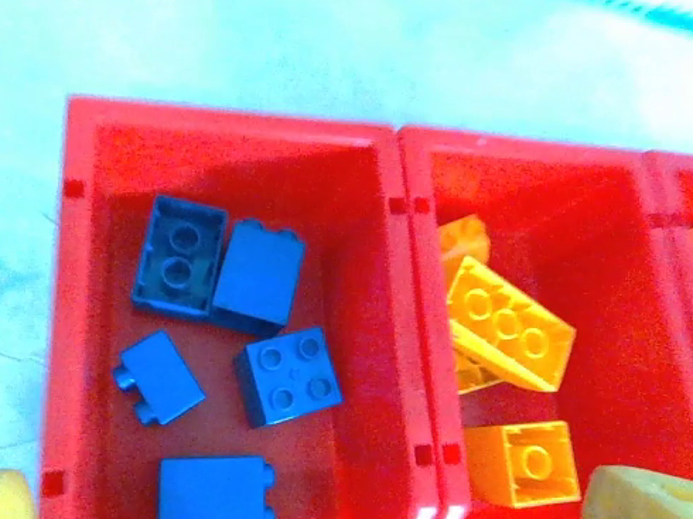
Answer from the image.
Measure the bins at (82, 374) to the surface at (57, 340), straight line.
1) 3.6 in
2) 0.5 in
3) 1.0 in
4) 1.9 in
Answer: 2
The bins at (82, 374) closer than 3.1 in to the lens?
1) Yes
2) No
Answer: 2
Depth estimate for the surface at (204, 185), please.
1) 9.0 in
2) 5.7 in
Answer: 1
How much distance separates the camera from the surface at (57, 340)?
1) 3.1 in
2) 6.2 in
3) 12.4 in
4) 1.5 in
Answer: 2
